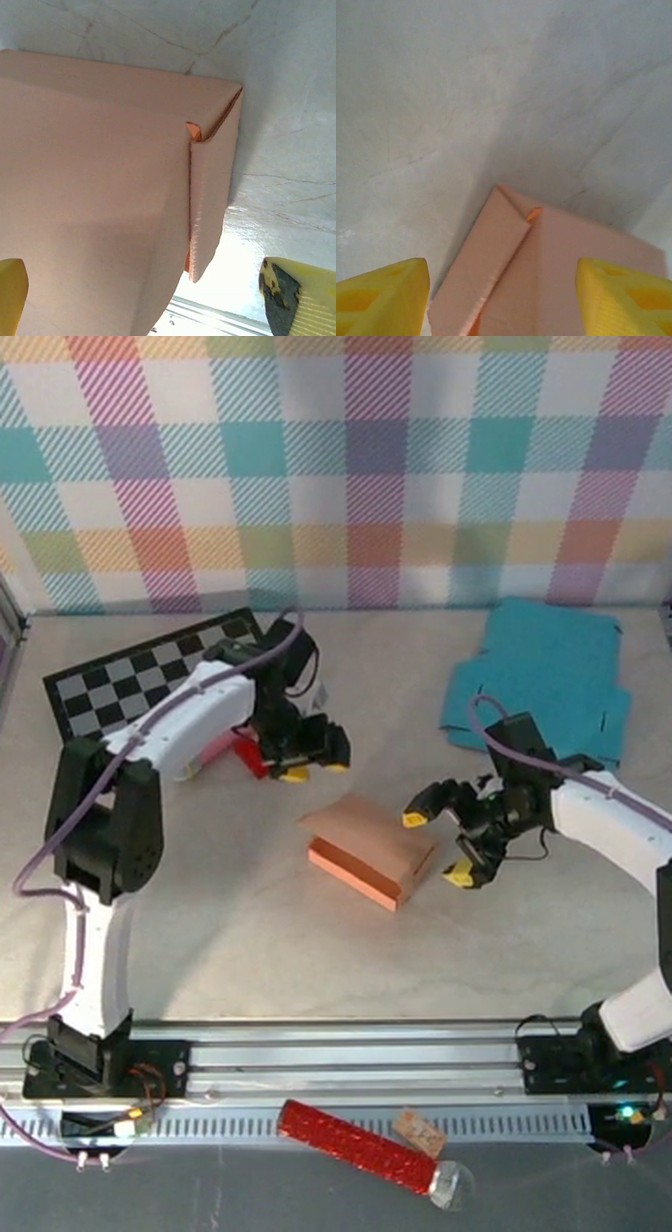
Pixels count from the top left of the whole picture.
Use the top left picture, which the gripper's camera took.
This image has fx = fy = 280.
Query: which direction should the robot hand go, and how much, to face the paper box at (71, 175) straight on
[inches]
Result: Left 1.2 in and up 0.7 in
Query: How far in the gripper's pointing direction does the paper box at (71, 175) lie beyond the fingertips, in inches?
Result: 1.4 in
